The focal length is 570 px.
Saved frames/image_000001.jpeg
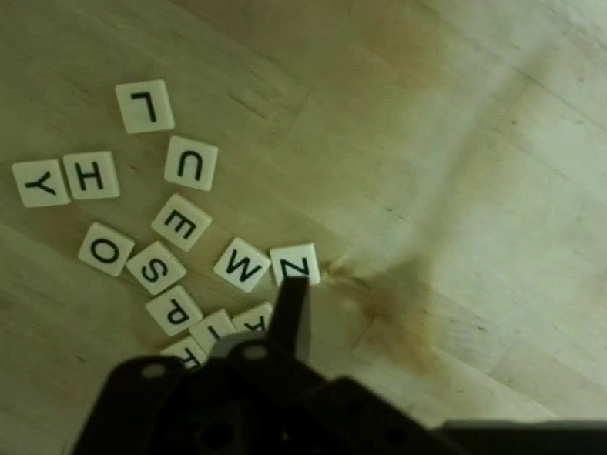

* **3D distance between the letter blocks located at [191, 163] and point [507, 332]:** 155 mm.
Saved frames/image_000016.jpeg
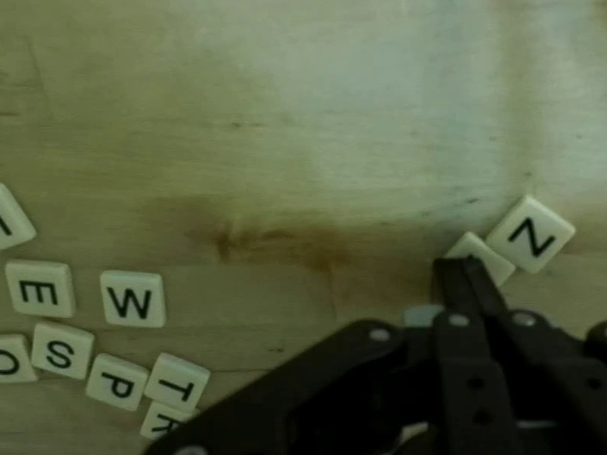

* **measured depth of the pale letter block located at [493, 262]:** 167 mm.
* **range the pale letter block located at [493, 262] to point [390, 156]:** 46 mm.
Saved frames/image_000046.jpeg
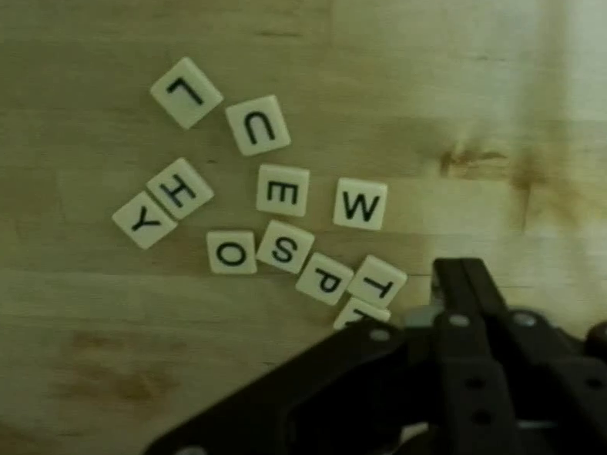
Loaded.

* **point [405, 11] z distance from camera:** 185 mm.
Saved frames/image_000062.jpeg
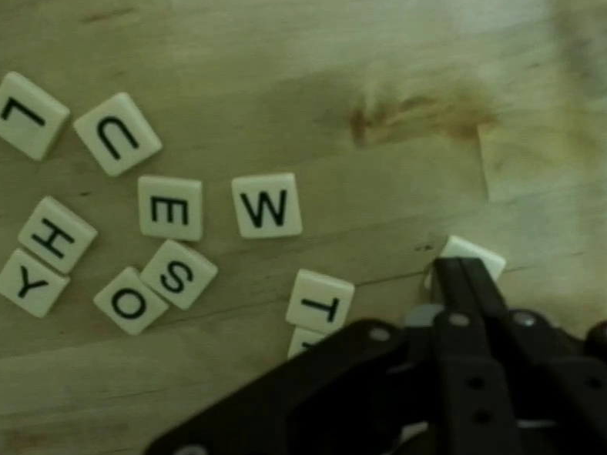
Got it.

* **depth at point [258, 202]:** 168 mm.
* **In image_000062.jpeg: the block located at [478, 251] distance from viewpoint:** 167 mm.
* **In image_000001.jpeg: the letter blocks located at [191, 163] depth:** 229 mm.
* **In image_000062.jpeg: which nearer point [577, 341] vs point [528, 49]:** Point [577, 341].
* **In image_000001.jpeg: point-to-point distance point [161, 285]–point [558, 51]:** 186 mm.
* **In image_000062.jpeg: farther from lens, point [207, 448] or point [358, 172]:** Point [358, 172].
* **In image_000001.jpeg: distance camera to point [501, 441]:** 89 mm.
